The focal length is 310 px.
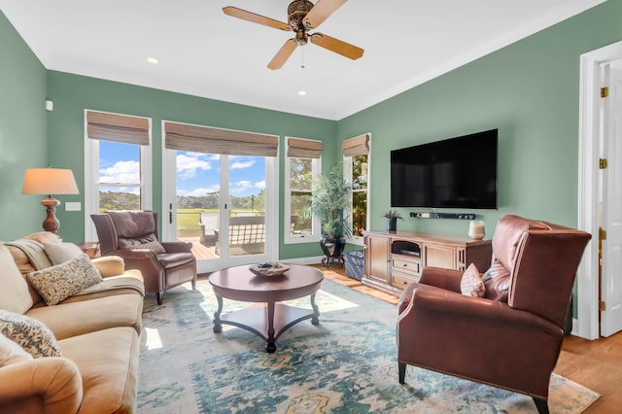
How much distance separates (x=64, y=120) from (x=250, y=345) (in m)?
3.61

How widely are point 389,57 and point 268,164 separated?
8.51 ft

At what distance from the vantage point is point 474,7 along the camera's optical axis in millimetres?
2629

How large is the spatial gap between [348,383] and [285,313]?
989 mm

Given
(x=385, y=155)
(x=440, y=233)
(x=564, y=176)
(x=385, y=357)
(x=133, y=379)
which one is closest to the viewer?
(x=133, y=379)

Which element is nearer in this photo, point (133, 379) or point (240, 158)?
point (133, 379)

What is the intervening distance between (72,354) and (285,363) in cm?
125

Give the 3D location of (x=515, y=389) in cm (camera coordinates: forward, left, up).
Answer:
(161, -106, -94)

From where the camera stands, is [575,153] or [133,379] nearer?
[133,379]

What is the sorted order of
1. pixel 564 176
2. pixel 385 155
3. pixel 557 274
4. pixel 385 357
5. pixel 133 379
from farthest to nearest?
pixel 385 155, pixel 564 176, pixel 385 357, pixel 557 274, pixel 133 379

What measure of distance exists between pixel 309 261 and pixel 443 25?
4.06m

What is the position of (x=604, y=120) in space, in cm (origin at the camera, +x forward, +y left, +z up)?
(249, -235, 69)

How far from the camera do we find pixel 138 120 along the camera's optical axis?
4195 mm

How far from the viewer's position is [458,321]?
1.67 meters

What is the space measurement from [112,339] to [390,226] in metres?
3.36

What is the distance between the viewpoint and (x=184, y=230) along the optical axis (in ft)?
15.3

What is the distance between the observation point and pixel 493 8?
2.64 meters

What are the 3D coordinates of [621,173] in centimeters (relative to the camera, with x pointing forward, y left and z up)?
(264, -263, 28)

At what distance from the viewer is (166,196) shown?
14.6 feet

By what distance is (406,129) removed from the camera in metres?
4.32

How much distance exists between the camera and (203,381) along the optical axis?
1.93m

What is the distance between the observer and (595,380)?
1967 mm

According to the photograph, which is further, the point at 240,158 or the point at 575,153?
the point at 240,158
